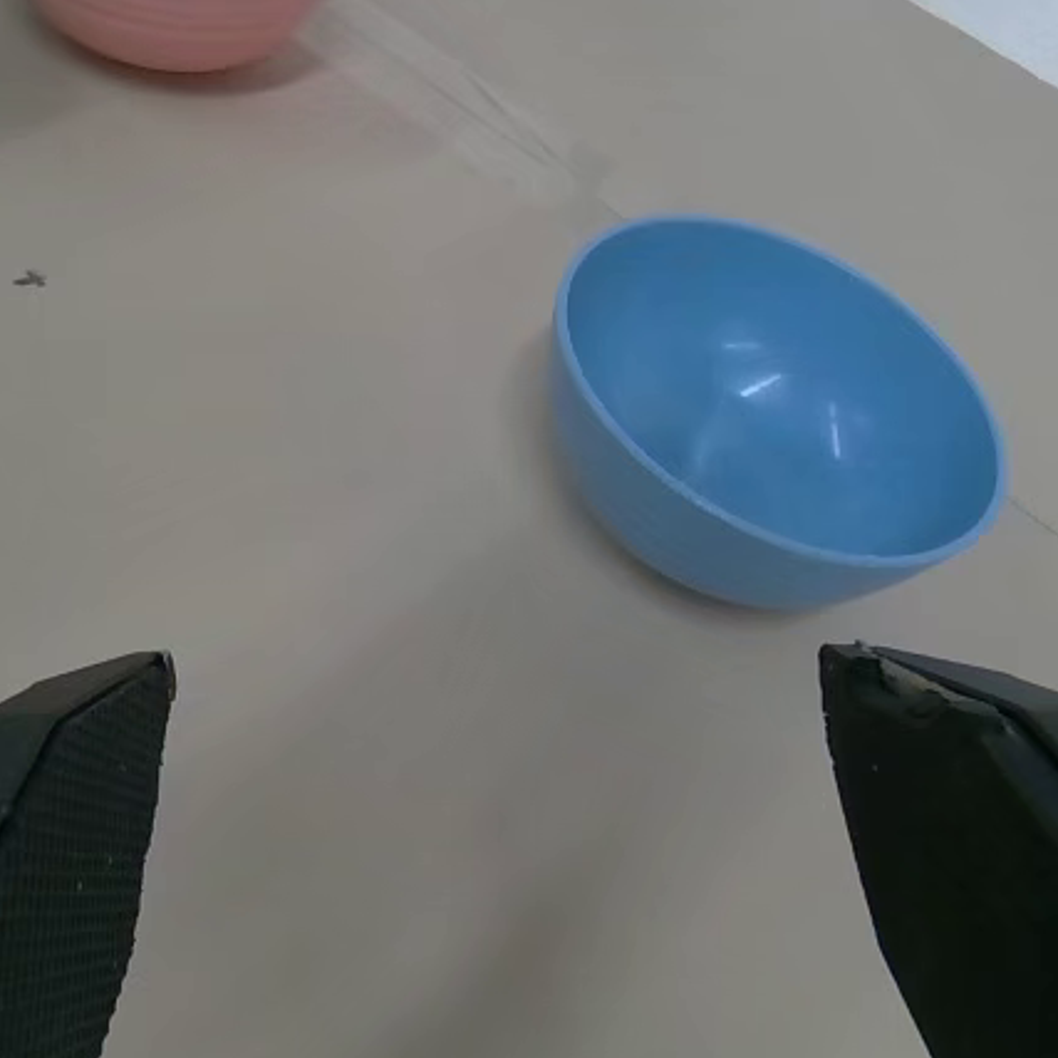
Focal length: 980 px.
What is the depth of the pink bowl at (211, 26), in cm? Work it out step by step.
Actual size ~ 8.5 cm
Edges: (55, 26), (296, 26)
Size in the image = 296 - 55 = 241 px
Depth = focal length * actual size / size in the image = 980 * 8.5 / 241 = 34.6 cm
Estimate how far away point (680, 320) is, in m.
0.320
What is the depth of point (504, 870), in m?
0.216
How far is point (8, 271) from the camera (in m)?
0.294
